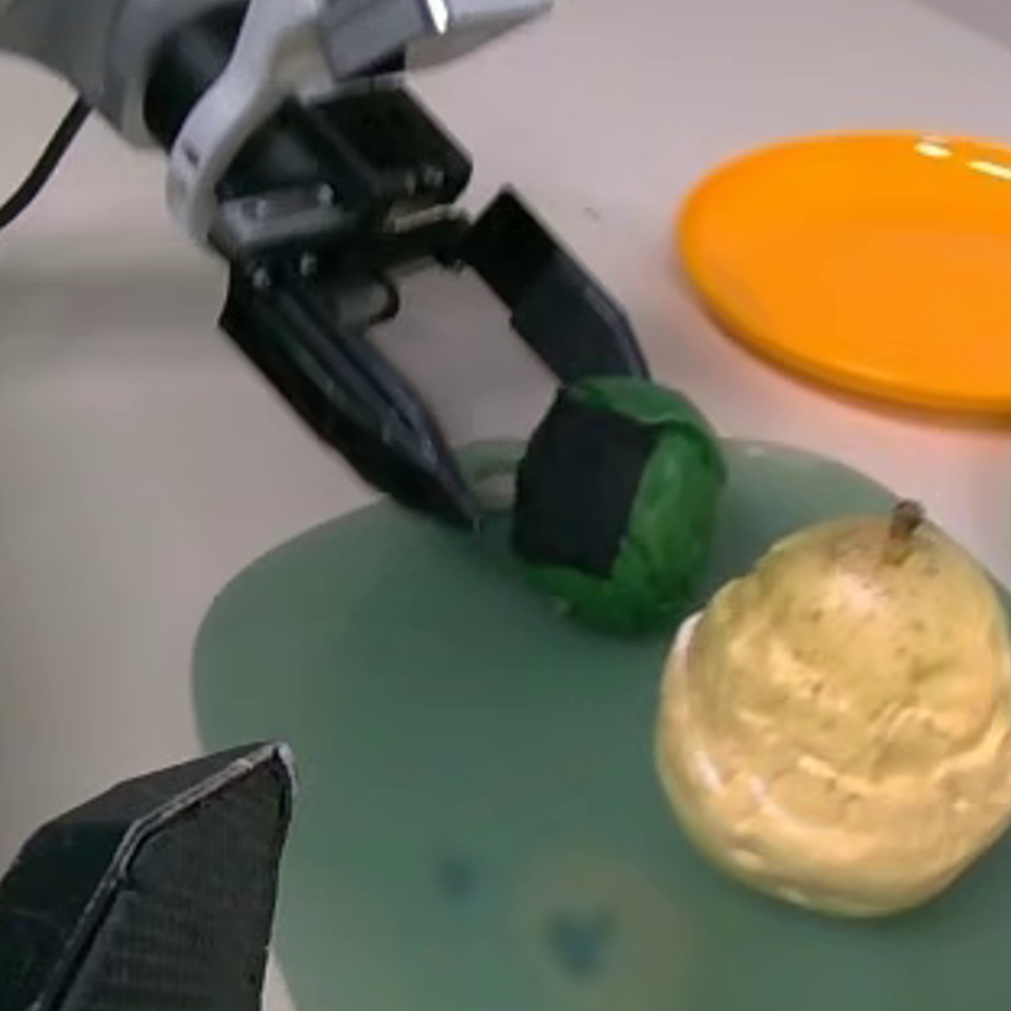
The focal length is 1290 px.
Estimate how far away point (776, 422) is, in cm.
40.3
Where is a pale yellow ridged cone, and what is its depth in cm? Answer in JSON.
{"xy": [847, 750], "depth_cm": 22.8}
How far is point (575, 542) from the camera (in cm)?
29.6
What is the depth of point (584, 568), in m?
0.299
